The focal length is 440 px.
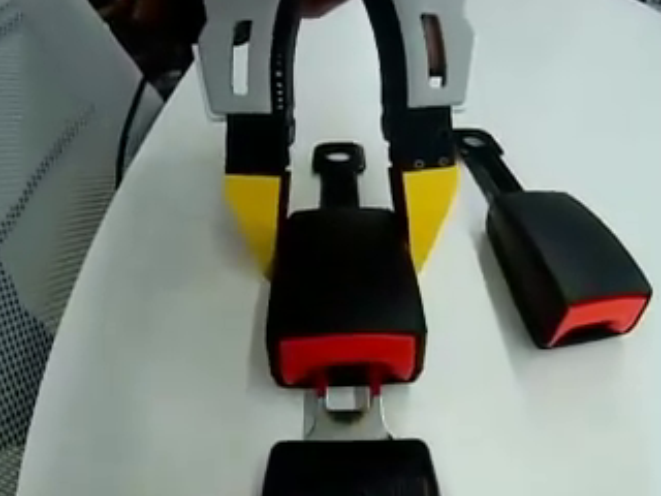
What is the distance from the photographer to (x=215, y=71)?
13.9 centimetres

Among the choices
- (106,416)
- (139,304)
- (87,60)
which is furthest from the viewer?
(87,60)

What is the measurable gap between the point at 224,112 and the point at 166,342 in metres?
0.09

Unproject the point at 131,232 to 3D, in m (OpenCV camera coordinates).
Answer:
(-0.104, -0.011, 0.213)

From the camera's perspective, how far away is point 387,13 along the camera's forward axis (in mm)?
135

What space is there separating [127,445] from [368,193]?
0.531 ft

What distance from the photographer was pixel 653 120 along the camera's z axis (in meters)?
0.33

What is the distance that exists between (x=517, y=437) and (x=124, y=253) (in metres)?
0.19

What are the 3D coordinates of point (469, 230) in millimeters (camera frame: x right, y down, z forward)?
(68, -10, 207)

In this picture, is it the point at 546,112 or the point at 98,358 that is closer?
the point at 98,358

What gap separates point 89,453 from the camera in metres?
0.13

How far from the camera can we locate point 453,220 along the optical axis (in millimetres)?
213

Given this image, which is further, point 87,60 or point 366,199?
point 87,60

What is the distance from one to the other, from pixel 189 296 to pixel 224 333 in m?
0.03

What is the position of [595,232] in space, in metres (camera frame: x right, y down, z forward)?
(0.110, -0.011, 0.160)

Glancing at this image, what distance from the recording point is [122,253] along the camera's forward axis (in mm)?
202

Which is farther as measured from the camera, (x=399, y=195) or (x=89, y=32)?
(x=89, y=32)

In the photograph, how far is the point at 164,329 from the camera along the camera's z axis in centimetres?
16.8

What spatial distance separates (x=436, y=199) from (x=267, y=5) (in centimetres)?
9.3

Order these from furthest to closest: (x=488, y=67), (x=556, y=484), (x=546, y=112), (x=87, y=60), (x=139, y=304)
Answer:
(x=488, y=67)
(x=546, y=112)
(x=87, y=60)
(x=139, y=304)
(x=556, y=484)

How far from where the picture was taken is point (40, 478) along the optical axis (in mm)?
119

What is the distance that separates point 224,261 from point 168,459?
9.3cm

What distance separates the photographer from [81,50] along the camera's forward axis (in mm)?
253
